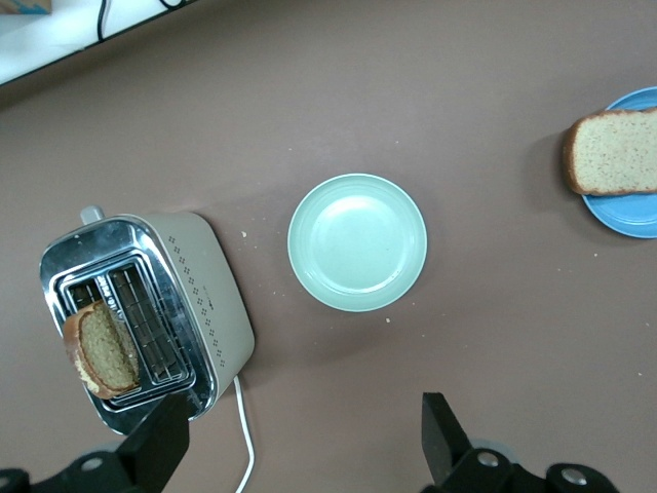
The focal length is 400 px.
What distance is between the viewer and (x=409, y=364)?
0.611m

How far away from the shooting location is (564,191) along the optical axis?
563 mm

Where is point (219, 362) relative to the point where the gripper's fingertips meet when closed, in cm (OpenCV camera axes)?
(-12.3, 6.9, 30.6)

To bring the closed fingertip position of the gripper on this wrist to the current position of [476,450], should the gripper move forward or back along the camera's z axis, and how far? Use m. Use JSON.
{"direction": "back", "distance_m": 0.055}

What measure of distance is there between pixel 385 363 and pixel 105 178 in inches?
20.52

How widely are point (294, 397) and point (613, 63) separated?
668mm

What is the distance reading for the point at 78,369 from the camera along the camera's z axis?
1.340ft

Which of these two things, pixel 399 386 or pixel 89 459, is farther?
pixel 399 386

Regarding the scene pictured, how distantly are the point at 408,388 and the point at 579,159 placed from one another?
15.84 inches

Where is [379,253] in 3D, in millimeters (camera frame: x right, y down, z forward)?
(70, 3, 588)

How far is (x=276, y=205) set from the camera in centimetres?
59.9

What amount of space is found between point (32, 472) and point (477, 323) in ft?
2.600

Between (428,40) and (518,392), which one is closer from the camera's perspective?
(428,40)

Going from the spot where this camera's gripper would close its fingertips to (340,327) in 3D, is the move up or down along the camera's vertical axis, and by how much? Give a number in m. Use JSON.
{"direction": "down", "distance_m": 0.055}

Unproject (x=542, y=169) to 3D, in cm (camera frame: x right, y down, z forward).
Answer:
(30.0, -11.5, 56.2)

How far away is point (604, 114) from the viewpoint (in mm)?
508

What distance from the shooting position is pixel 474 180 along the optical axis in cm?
57.1

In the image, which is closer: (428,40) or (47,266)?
(47,266)

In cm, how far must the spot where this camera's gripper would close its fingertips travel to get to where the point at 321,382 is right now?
48.3

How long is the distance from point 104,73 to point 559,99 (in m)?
0.666

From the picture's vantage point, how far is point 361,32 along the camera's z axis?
1.836 ft

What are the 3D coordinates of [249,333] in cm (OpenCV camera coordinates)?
(-12.2, 12.3, 59.4)

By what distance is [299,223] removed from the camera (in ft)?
1.907

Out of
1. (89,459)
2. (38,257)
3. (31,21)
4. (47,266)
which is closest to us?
(89,459)

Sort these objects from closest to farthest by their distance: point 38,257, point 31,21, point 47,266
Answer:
point 47,266 → point 31,21 → point 38,257

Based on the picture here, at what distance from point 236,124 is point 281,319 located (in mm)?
303

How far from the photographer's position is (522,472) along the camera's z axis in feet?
0.344
